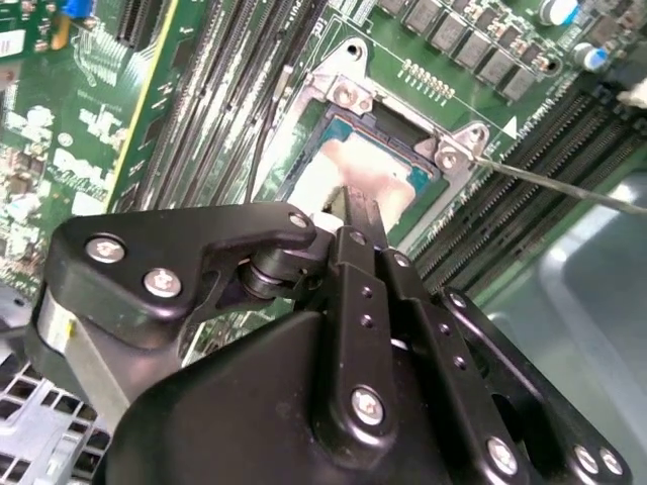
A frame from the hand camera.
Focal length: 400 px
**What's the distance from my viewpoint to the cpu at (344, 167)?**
15.5 cm

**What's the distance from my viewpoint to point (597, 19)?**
13.1 cm

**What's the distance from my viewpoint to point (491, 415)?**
7.6 cm

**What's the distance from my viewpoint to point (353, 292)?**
9.2 cm

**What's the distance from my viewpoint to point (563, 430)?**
8.7 cm

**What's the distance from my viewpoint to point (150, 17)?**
13.0 cm

